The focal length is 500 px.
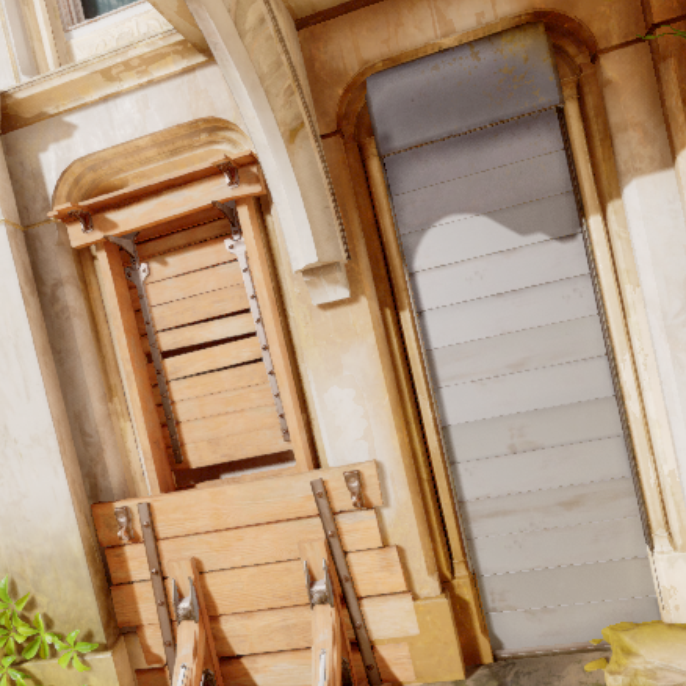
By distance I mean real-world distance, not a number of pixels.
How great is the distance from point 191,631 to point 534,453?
9.07 ft

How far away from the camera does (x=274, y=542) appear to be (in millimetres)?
3598

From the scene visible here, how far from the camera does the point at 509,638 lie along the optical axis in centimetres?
349

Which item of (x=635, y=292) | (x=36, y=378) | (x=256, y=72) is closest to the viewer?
(x=256, y=72)

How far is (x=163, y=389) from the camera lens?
3985mm

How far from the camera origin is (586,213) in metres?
3.22

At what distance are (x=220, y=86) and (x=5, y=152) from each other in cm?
180

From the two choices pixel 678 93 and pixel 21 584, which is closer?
pixel 678 93

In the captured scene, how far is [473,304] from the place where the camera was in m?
3.43

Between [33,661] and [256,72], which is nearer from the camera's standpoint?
[256,72]

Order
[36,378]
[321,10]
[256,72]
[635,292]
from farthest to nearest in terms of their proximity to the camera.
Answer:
1. [36,378]
2. [321,10]
3. [635,292]
4. [256,72]

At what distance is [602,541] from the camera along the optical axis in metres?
3.32

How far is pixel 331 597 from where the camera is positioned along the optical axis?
11.2 ft

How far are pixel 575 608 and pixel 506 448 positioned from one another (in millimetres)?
1209

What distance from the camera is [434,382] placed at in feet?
11.6

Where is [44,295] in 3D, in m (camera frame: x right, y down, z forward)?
(-2.28, -0.36, 3.97)

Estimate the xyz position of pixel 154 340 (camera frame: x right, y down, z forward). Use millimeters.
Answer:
(-1463, -14, 3982)

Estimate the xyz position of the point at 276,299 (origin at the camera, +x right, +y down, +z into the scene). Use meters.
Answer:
(-0.48, -0.31, 3.70)

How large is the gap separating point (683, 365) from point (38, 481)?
450 cm

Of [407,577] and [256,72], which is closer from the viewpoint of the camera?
[256,72]

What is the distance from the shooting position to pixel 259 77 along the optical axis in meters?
2.73

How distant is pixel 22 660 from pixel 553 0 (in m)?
5.93

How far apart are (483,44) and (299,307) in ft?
6.87
